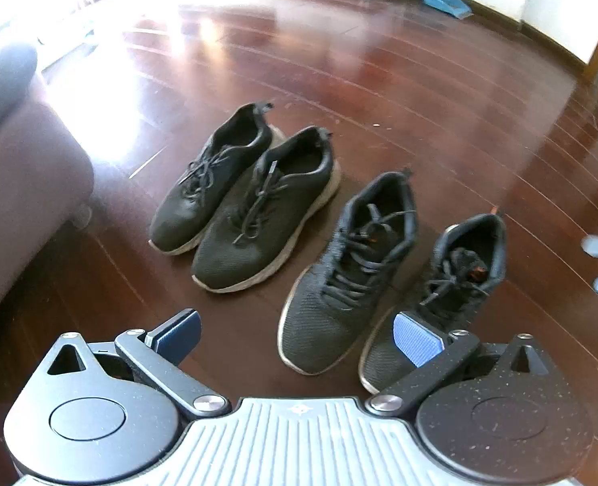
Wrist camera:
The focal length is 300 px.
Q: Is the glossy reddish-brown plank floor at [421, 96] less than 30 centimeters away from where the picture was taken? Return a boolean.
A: False
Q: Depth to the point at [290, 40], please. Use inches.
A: 29.6 inches from the camera.
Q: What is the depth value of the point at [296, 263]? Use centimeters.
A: I'd estimate 43.4 centimeters.
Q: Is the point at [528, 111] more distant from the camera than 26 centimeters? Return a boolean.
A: True
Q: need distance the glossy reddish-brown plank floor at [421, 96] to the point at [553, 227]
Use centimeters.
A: About 42.1 centimeters apart.
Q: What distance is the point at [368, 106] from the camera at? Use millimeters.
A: Maybe 587 millimeters.
